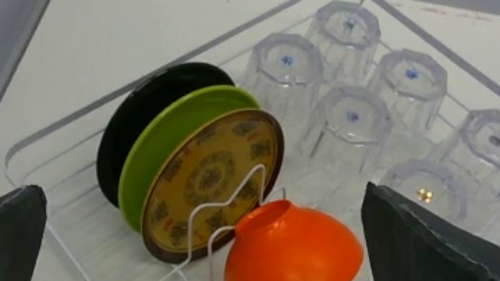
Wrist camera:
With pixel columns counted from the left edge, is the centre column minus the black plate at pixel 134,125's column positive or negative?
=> positive
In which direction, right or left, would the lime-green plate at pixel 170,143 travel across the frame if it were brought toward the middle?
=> right
